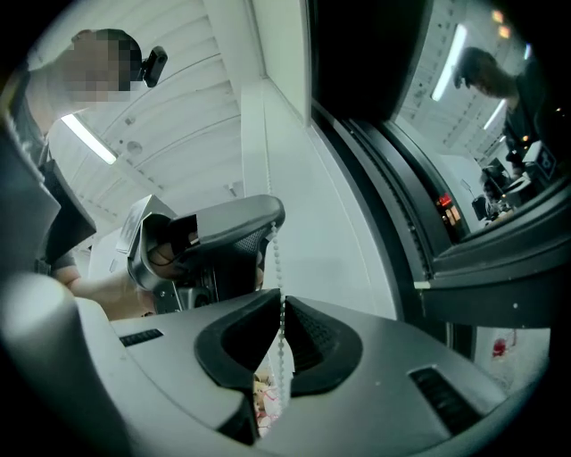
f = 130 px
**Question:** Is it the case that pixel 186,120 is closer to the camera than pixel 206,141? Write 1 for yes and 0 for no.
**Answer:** 1

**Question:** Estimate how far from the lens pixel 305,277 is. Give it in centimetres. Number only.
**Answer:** 22.9

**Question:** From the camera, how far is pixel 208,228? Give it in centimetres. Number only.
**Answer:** 10.3

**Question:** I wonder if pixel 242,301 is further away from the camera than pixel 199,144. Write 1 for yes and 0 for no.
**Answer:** 0

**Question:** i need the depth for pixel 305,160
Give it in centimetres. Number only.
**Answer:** 32.5

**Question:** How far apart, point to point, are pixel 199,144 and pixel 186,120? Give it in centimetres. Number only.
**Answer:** 33.4

